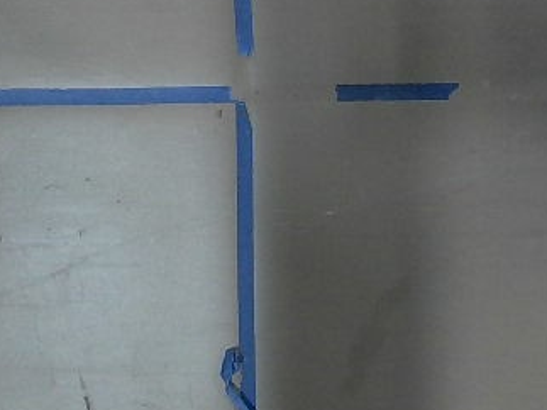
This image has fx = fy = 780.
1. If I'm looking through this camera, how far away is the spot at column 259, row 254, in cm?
48.9 cm
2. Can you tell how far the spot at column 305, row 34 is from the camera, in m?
0.462 m
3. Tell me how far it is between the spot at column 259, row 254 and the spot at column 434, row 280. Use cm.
11.0 cm
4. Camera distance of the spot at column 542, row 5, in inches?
18.2 in
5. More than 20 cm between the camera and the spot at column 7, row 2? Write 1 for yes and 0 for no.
1
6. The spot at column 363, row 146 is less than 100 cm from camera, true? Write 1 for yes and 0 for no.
1
